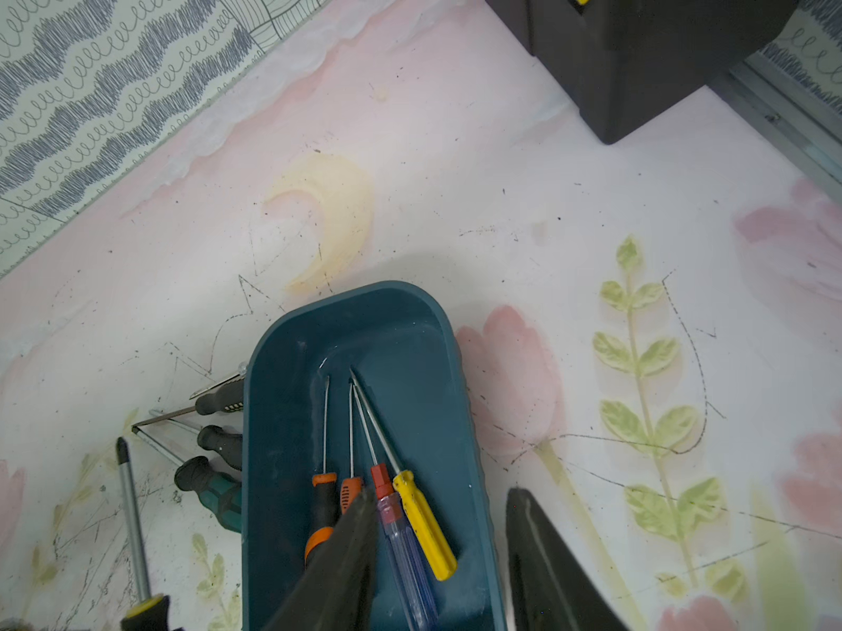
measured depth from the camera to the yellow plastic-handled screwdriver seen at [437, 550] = 240 mm
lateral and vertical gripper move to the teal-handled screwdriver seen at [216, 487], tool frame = Left by 186 mm; down by 167 mm
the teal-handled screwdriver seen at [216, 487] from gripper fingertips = 285 mm
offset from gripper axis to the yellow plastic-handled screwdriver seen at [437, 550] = Left by 2 mm; down by 156 mm
